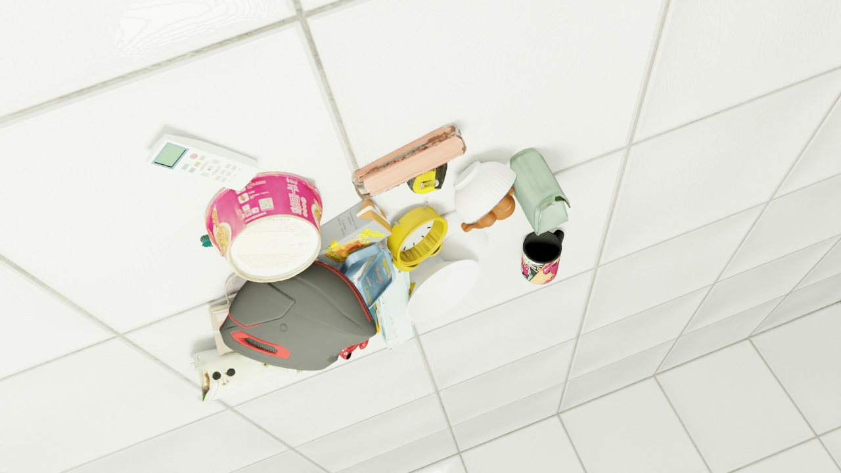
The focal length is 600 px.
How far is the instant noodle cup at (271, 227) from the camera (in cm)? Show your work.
Endpoints: (205, 225), (320, 225)
Real span ≈ 17.2 cm
Span in pixels = 320 - 205 = 115 px
Distance from the camera = focal length · real span / span in pixels = 600 · 17.2 / 115 = 89.7 cm
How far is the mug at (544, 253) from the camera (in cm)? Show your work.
Endpoints: (542, 233), (542, 284)
Real span ≈ 11.2 cm
Span in pixels = 284 - 233 = 51 px
Distance from the camera = focal length · real span / span in pixels = 600 · 11.2 / 51 = 131.8 cm
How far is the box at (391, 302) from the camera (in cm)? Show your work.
Endpoints: (392, 266), (398, 345)
Real span ≈ 15.9 cm
Span in pixels = √((398 - 392)² + (345 - 266)²) = 79 px
Distance from the camera = focal length · real span / span in pixels = 600 · 15.9 / 79 = 120.8 cm
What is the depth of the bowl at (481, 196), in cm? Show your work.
Endpoints: (457, 215), (507, 165)
Real span ≈ 11.8 cm
Span in pixels = √((507 - 457)² + (215 - 165)²) = 71 px
Distance from the camera = focal length · real span / span in pixels = 600 · 11.8 / 71 = 99.7 cm
